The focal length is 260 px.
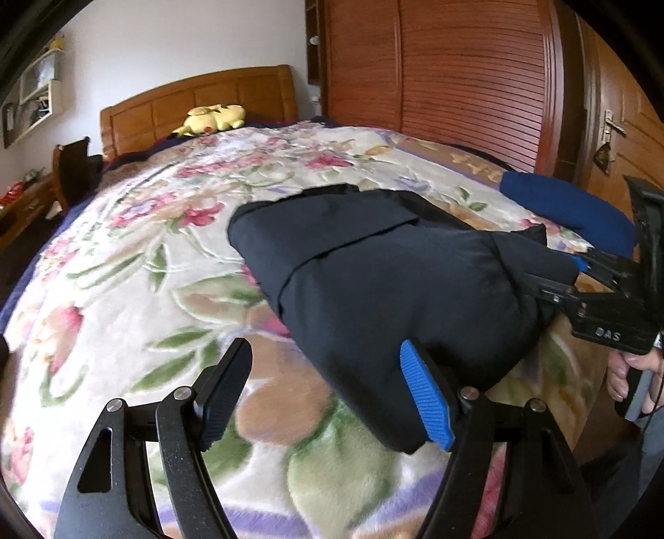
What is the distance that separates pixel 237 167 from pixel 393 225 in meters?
0.612

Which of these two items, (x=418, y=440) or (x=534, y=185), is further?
(x=534, y=185)

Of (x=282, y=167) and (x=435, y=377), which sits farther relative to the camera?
(x=282, y=167)

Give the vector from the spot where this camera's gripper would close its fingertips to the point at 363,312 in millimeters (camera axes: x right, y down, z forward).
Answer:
(23, -15, 20)

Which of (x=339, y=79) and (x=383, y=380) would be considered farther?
(x=339, y=79)

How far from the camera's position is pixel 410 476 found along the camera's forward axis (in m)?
0.109

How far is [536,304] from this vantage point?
0.134 metres

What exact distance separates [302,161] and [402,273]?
0.579 metres

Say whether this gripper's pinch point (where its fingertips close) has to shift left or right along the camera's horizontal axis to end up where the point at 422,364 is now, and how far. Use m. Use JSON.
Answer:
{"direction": "right", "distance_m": 0.038}

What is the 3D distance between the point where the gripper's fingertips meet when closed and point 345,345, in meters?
0.015

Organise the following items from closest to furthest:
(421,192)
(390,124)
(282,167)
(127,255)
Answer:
(127,255) → (421,192) → (282,167) → (390,124)

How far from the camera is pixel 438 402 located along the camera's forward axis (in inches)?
2.73

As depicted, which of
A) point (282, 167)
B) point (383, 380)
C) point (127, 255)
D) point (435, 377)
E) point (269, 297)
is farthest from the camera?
point (282, 167)

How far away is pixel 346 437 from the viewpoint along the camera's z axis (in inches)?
5.33

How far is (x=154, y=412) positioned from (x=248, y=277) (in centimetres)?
22.0

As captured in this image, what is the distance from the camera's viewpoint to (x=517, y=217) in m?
0.355

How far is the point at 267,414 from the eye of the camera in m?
0.151

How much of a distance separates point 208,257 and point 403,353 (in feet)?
0.916

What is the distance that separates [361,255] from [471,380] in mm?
115

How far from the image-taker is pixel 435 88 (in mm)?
682

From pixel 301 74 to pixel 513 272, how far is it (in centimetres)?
202.0

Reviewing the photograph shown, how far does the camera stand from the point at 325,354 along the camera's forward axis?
14.1cm

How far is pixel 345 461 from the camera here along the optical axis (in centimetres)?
12.2

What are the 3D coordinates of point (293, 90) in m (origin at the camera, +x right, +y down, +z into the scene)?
(-0.220, -1.353, 1.470)

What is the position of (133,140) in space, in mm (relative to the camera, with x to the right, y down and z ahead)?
(-1211, -879, 1103)

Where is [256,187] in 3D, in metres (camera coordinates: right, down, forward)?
(-0.143, -0.194, 0.505)

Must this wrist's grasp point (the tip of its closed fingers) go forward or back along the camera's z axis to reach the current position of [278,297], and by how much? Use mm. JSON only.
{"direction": "forward", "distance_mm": 58}
